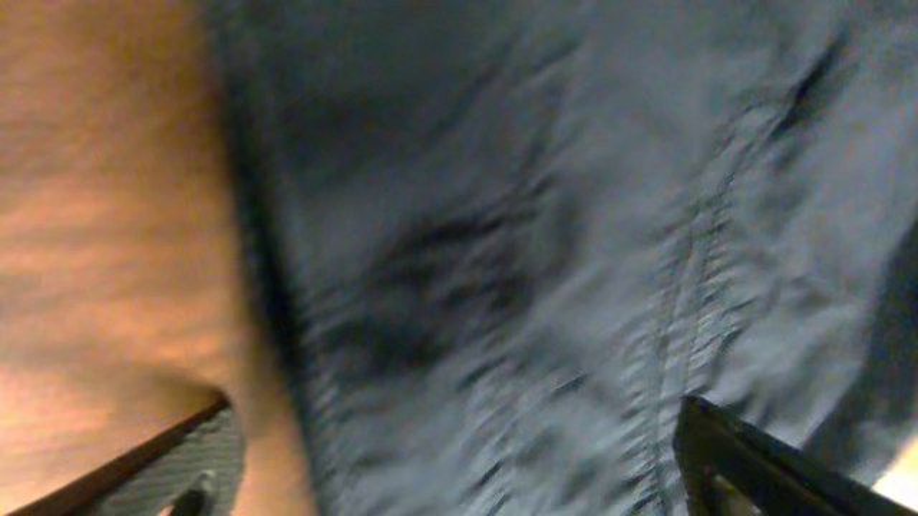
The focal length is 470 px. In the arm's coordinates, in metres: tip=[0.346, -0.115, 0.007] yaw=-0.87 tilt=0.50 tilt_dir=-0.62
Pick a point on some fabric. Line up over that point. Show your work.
Fabric: at (578, 192)
Where the gripper would land: (411, 366)
Gap right in the picture ≈ 0.049 m
Gap up in the picture ≈ 0.040 m
Picture right, in the arm's axes = (cos(yaw), sin(yaw)) = (cos(-0.87), sin(-0.87)) = (0.645, -0.764)
Picture up, in the arm's axes = (-sin(yaw), cos(yaw)) = (0.764, 0.645)
Move = gap right · picture right + gap up · picture up = 0.049 · (0.645, -0.764) + 0.040 · (0.764, 0.645) = (0.062, -0.012) m
Goal = tip + move = (0.346, -0.115) + (0.062, -0.012) = (0.408, -0.127) m
Length of the move = √(0.062² + (-0.012)²) = 0.063 m
Lined up already (within 0.02 m)? 0.063 ≥ 0.02, so no
